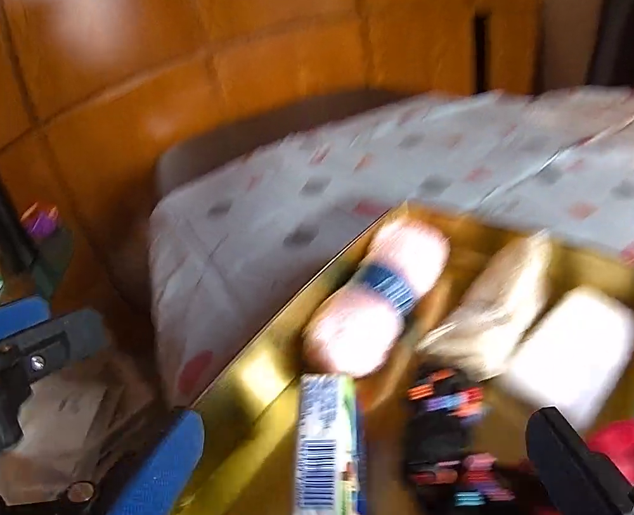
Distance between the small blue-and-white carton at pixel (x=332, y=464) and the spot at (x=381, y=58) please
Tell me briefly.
distance from the small blue-and-white carton at pixel (x=332, y=464) to the spot at (x=381, y=58) is roughly 100cm
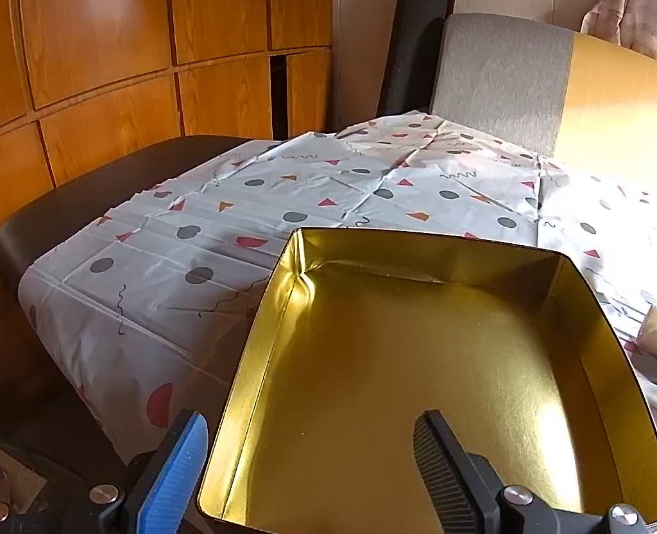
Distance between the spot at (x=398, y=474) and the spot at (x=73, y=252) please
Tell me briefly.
distance from the spot at (x=398, y=474) to the spot at (x=73, y=252) is roughly 47cm
